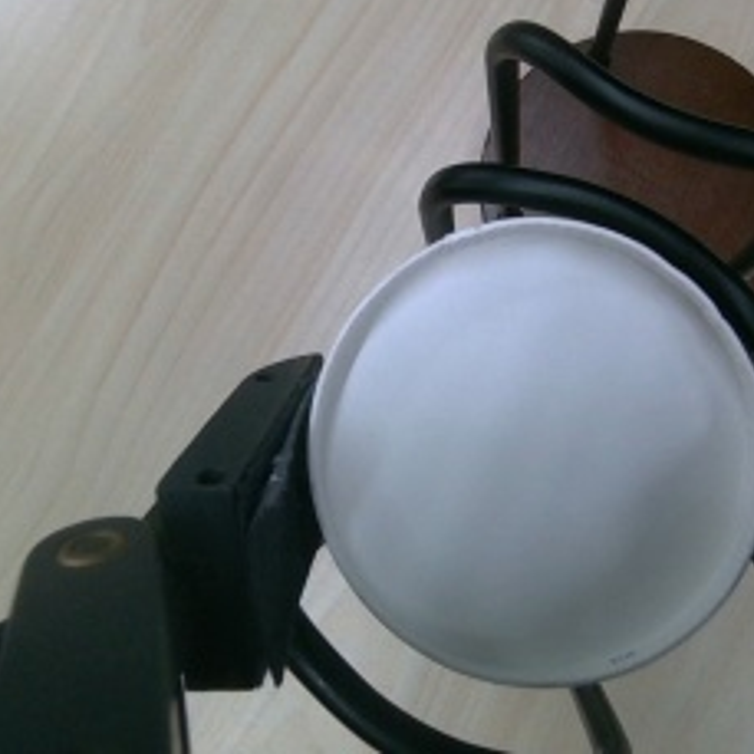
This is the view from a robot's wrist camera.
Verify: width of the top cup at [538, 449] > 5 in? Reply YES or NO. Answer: NO
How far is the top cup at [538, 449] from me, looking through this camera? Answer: 3.2 in
